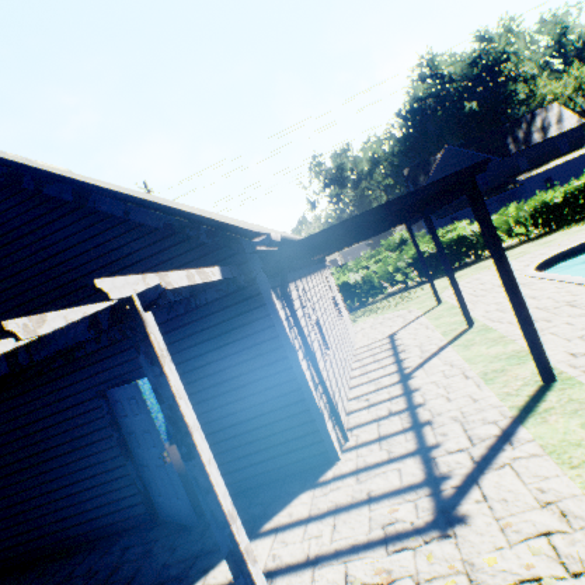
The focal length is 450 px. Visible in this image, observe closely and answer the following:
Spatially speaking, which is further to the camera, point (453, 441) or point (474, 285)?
point (474, 285)

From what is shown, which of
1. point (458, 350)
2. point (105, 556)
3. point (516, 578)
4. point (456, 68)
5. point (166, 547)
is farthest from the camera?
point (456, 68)

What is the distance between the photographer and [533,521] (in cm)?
379

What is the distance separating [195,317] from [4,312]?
10.6 feet

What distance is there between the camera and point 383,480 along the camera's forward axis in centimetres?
546

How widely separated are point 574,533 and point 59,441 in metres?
7.09

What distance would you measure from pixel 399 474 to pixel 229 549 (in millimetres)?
2697

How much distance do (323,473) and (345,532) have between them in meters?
1.61

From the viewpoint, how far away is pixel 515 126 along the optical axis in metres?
59.5

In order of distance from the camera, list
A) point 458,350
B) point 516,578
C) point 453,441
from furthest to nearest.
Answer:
point 458,350 > point 453,441 > point 516,578

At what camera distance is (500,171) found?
56701 millimetres

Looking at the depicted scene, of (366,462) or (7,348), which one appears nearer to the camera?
(7,348)

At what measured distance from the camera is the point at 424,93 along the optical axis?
2946 inches

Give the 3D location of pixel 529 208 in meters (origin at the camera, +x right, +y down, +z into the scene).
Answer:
(12.21, -4.32, 23.13)

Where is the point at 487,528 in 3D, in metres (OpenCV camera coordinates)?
(1.71, 2.08, 3.93)

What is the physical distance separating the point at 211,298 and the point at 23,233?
322 centimetres

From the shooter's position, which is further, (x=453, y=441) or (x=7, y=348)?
(x=453, y=441)

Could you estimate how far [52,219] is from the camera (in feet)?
22.8

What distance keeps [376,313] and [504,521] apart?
51.6 feet

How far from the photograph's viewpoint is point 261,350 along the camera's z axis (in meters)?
6.58

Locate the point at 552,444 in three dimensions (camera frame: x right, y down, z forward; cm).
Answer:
(277, 162, 478)

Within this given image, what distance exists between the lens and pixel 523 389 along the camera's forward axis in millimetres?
6351

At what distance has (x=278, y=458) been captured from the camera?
6686mm
